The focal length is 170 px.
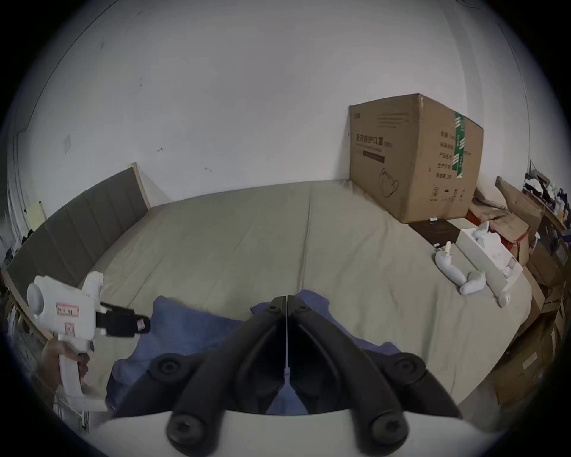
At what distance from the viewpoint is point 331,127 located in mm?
900

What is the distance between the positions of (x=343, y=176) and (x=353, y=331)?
3.302ft

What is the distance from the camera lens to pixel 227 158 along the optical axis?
37.61 inches

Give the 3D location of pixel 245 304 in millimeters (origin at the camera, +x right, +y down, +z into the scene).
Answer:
(-89, 167, 343)

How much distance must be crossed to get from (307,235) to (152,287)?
519 mm

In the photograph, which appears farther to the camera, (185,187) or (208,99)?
(185,187)

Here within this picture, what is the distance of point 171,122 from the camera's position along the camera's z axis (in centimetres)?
77.3

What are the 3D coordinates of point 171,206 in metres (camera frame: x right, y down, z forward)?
(-0.777, -0.155, 0.974)

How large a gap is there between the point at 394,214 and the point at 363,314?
0.493 m

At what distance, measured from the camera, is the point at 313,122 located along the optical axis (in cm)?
87.8

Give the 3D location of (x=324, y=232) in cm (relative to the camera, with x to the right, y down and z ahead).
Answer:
(13.2, 1.1, 55.3)

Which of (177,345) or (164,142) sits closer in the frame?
(177,345)

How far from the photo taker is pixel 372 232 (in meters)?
0.526

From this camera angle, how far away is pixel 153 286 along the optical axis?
1.265ft

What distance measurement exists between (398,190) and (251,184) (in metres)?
0.841

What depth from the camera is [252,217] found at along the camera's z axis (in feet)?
2.267

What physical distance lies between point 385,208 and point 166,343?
2.879 ft

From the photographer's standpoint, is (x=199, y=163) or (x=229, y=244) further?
(x=199, y=163)

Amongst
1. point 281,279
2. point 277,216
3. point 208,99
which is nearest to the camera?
point 281,279

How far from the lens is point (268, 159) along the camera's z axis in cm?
98.3

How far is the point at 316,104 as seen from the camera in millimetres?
819

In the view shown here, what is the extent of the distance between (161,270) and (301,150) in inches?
37.45

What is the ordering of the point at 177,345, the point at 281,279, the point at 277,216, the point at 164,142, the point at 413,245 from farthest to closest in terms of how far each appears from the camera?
the point at 164,142 > the point at 277,216 > the point at 413,245 > the point at 281,279 > the point at 177,345
